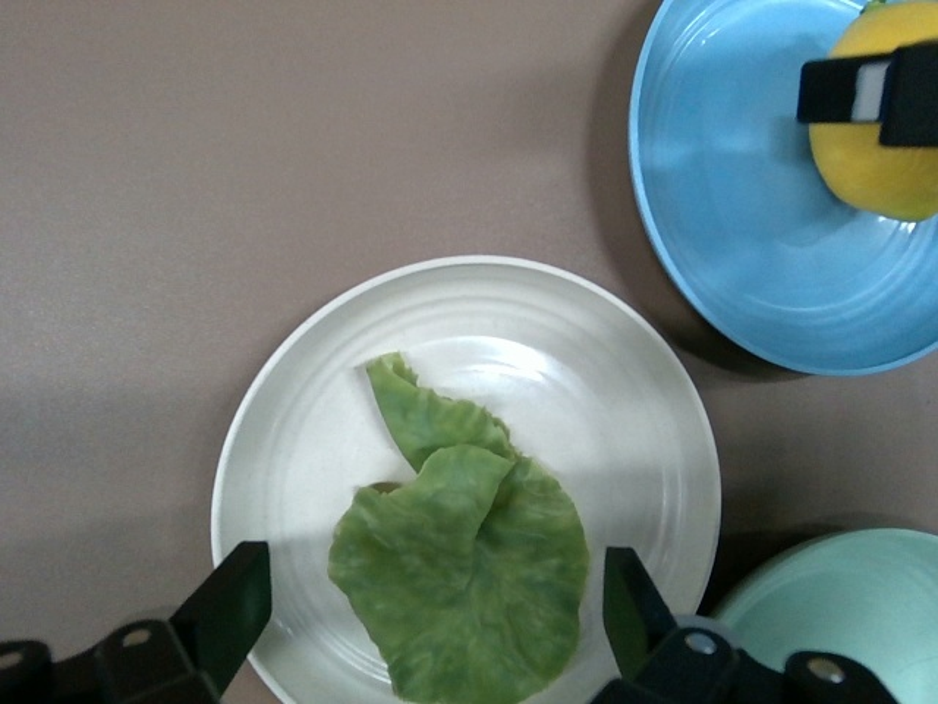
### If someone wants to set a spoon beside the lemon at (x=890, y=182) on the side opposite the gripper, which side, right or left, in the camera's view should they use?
Right.

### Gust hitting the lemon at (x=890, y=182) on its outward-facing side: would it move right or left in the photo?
Left.

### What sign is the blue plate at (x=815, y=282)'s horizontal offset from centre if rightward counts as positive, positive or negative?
Positive.

